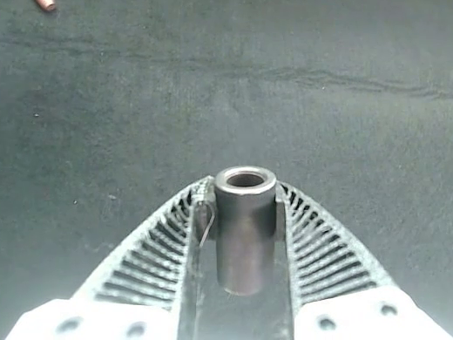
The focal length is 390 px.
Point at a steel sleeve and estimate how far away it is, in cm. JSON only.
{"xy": [246, 240], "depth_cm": 12.5}
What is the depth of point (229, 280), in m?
0.13
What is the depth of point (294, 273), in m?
0.09
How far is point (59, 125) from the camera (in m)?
0.27
